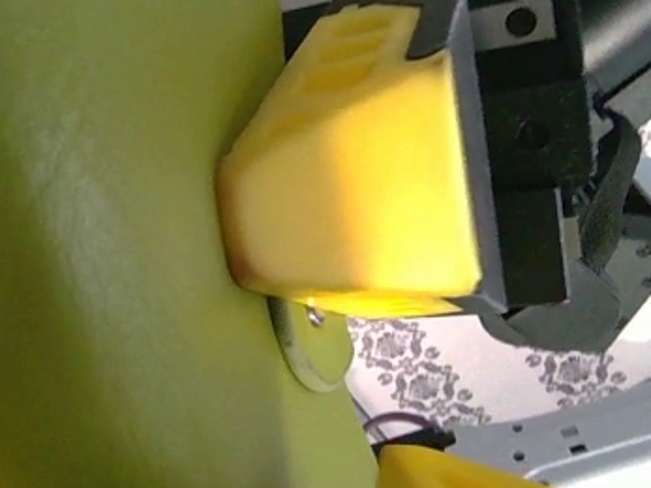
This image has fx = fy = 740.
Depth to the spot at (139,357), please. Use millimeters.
66
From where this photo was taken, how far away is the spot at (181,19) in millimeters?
77
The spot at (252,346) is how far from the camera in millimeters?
88
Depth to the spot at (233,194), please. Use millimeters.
85
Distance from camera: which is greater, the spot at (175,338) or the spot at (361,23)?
spot at (361,23)
